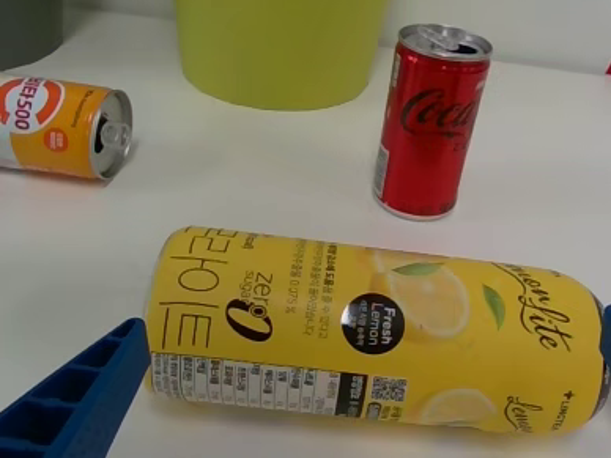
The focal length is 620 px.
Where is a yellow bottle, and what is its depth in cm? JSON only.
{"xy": [380, 334], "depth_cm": 21.0}
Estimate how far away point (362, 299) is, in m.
0.21
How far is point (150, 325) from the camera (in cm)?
20.5
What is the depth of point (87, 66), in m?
0.48
